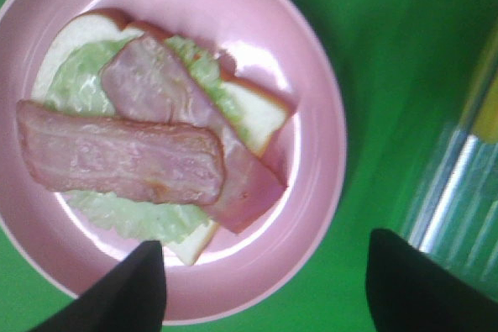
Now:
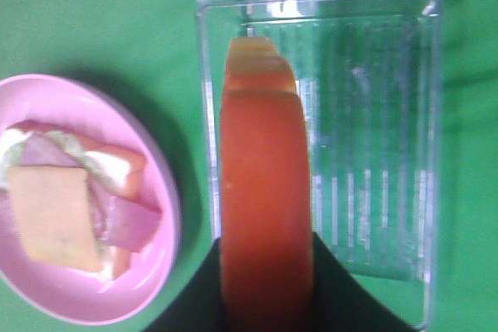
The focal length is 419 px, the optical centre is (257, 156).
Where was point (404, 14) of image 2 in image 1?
out of view
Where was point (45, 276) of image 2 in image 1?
[76, 238]
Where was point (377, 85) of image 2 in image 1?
out of view
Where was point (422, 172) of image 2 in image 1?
out of view
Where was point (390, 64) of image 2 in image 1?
out of view
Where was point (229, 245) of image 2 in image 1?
moved
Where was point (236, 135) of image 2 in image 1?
moved
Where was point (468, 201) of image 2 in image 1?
out of view
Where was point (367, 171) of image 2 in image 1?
out of view
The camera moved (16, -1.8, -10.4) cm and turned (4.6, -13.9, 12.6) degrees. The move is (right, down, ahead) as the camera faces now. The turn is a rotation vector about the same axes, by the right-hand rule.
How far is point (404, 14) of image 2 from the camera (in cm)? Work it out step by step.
Match in image 1: out of view, so can't triangulate
Estimated depth ≈ 25.6 cm
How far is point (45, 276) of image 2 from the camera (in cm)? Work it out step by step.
Match in image 1: (76, 238)
Lens distortion: small
Without the rotation = (76, 238) rotated by (-4.6, 13.9, -12.6) degrees = (208, 292)
Disparity in x = 208 - 45 = 163 px
Pixels from centre = 208 - 257 = -49 px
Depth = (focal length * move right - pixels from centre * move ahead) / disparity = (419 * 16 - (-49) * (-10.4)) / 163 = (6704 - 509.6) / 163 = 6194.4 / 163 = 38.0 cm
